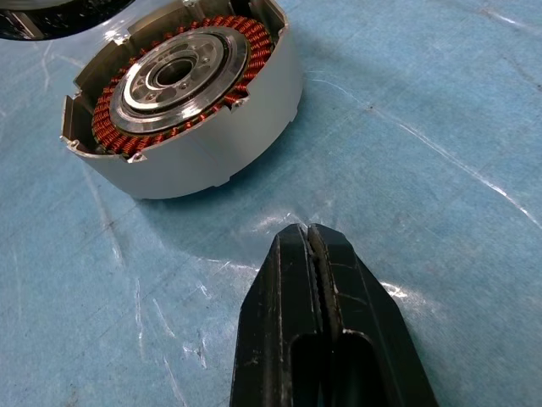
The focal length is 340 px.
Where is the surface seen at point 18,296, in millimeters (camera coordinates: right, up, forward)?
(-103, -37, 137)

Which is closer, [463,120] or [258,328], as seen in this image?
[258,328]

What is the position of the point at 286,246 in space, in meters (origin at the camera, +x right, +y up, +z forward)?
(0.005, -0.010, 0.082)

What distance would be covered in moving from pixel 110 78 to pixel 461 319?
0.161 meters

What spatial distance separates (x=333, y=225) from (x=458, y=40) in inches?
3.55

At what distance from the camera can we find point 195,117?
11.3 centimetres

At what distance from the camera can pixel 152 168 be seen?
0.110 m

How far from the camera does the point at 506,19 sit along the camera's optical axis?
0.412ft

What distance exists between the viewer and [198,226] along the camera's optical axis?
125mm

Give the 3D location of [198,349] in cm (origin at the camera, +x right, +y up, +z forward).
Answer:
(-2.1, -4.4, 10.2)

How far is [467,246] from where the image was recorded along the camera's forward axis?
92 millimetres

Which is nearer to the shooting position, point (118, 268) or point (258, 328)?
point (258, 328)

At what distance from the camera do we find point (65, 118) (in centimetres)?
12.8

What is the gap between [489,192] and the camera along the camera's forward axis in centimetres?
9.7

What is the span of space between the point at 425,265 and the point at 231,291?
5.8 centimetres

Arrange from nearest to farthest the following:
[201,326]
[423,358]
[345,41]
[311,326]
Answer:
[311,326], [423,358], [201,326], [345,41]

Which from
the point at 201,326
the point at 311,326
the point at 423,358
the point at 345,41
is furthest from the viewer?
the point at 345,41

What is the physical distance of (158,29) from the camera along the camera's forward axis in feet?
0.503

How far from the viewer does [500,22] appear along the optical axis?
126mm

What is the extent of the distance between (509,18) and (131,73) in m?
0.149

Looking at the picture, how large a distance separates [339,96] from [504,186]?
67 mm

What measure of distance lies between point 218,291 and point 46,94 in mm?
194

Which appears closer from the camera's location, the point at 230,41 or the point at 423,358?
the point at 423,358
